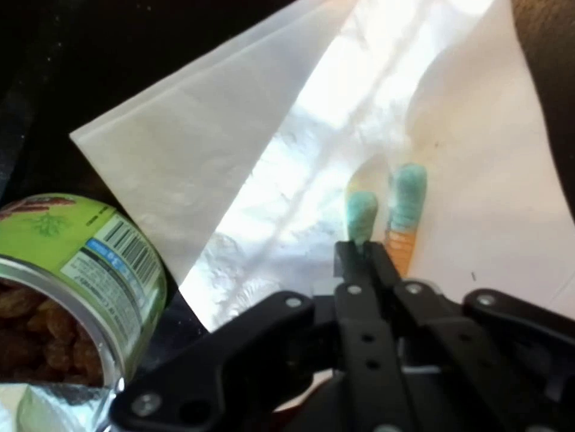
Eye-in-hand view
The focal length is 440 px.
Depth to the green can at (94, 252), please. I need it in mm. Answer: 157 millimetres
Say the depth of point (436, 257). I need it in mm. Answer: 200 millimetres
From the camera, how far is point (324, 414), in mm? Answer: 84 millimetres
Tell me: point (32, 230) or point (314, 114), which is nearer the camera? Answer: point (32, 230)
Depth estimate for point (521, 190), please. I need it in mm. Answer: 189 millimetres
